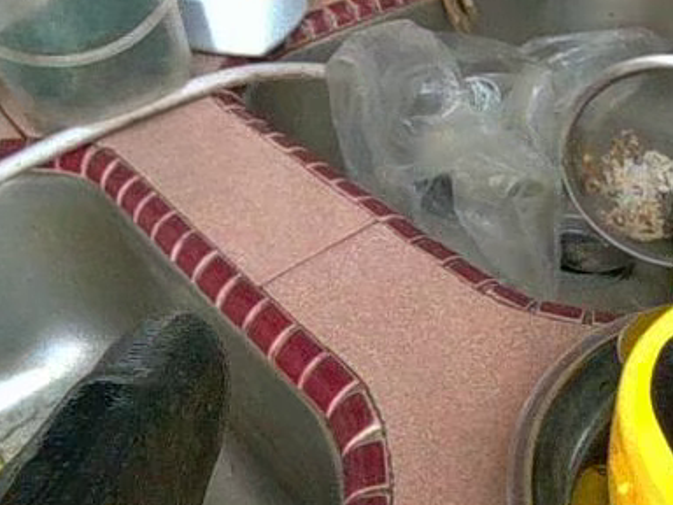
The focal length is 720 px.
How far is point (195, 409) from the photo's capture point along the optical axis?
3.59 inches

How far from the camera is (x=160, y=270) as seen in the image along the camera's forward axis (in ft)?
1.144

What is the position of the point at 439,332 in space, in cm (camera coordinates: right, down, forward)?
(3.9, 3.0, 26.6)

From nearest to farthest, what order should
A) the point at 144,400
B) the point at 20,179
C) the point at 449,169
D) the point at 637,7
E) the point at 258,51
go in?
the point at 144,400 < the point at 20,179 < the point at 258,51 < the point at 449,169 < the point at 637,7

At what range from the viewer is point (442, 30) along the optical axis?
0.547 metres

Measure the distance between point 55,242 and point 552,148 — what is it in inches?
13.53

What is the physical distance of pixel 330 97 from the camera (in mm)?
443

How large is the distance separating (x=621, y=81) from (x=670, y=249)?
5.36 inches

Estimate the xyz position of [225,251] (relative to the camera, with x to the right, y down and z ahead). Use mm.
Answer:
(-49, 0, 317)

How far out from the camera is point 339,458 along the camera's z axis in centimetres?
24.4

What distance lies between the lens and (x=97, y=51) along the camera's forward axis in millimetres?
367

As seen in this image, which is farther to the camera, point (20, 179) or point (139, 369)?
point (20, 179)

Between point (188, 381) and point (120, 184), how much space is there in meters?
0.298

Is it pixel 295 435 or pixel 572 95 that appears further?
pixel 572 95

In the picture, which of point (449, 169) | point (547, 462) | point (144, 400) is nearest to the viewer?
point (144, 400)

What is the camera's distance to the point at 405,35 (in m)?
0.491

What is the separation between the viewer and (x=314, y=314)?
0.922 feet

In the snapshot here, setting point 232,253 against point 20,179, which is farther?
point 20,179

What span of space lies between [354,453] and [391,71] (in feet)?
1.026

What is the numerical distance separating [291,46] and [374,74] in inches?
2.24

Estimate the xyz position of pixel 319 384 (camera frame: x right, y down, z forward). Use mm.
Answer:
(-6, 49, 260)

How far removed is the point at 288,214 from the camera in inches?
13.06

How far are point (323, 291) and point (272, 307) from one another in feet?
0.071
